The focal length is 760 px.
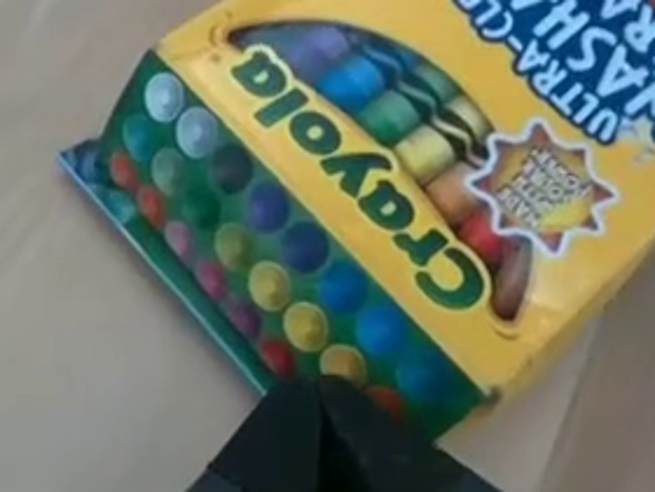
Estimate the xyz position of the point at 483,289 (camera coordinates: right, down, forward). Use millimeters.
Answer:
(21, 6, 109)

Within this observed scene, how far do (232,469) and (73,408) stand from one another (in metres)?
0.054

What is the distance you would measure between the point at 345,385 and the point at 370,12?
6.0 cm

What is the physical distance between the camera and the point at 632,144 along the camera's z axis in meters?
0.123

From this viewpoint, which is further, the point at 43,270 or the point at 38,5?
the point at 38,5

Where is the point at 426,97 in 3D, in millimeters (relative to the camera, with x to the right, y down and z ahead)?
(15, -23, 119)

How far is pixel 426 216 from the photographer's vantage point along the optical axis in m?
0.111

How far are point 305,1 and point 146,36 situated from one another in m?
0.042

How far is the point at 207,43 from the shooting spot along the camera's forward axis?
0.384ft

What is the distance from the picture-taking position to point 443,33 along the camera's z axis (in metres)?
0.124

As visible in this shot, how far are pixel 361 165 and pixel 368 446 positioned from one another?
0.046 meters

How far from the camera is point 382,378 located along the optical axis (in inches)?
4.28

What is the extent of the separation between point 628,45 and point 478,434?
68 mm

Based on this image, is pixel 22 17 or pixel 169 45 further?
pixel 22 17

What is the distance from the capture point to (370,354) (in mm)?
109

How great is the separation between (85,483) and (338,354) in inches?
1.75

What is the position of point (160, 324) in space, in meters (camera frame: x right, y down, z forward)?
(-0.029, 0.013, 0.126)

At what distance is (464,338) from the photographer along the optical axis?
0.348 ft

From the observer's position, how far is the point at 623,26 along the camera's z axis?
130 mm

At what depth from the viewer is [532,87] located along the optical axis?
12.3cm

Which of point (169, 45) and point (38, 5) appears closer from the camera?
point (169, 45)
